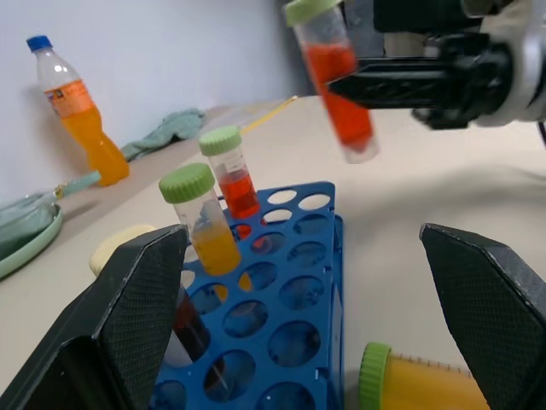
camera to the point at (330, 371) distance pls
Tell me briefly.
I'd estimate 15.9 cm.
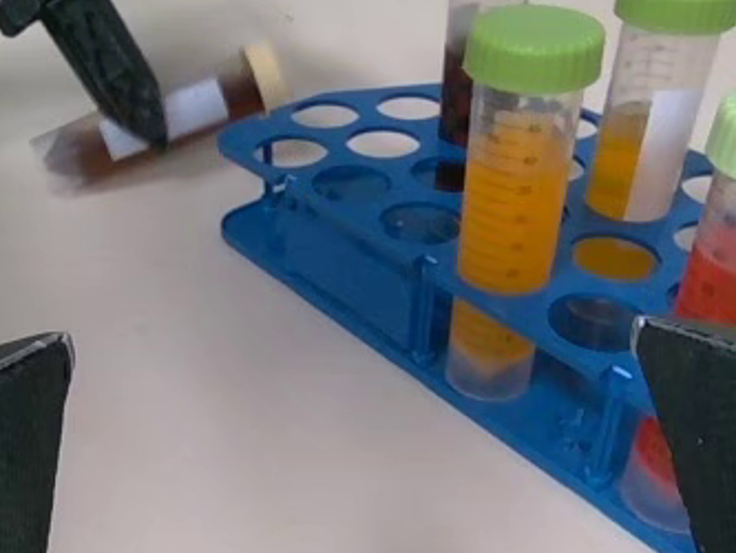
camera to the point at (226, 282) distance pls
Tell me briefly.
I'd estimate 33.0 cm.
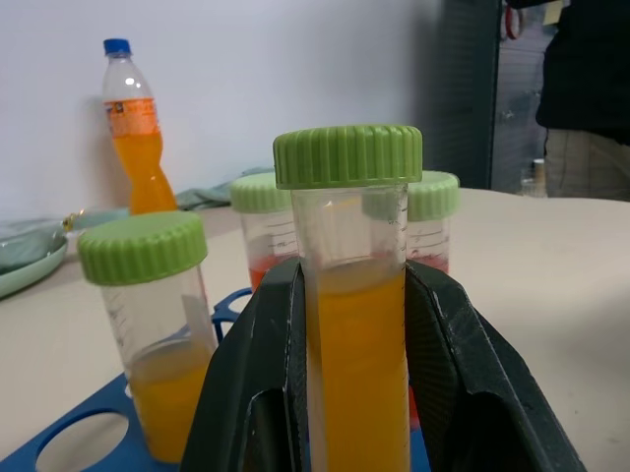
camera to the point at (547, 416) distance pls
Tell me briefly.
I'd estimate 5.6 cm.
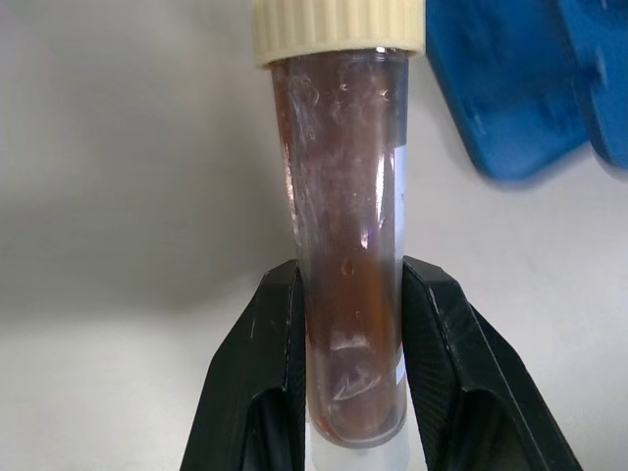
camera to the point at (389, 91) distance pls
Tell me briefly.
I'd estimate 6.9 cm.
